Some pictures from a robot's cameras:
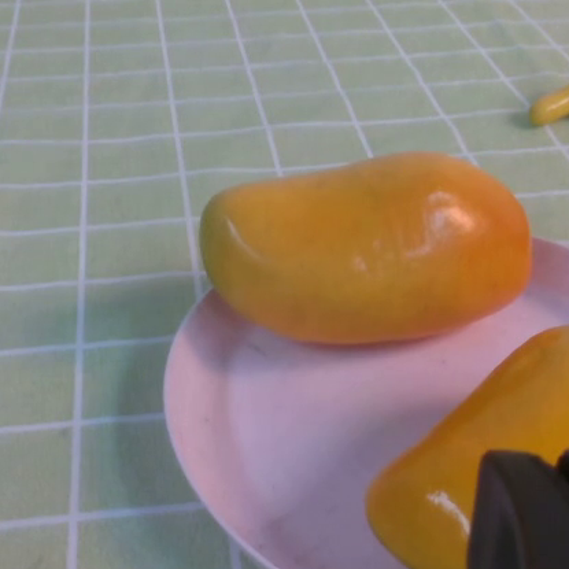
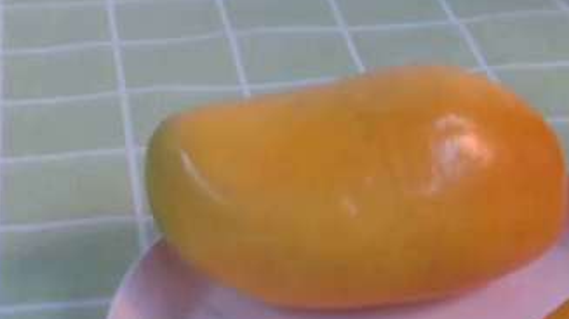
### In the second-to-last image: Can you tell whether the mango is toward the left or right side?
right

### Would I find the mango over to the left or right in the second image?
right

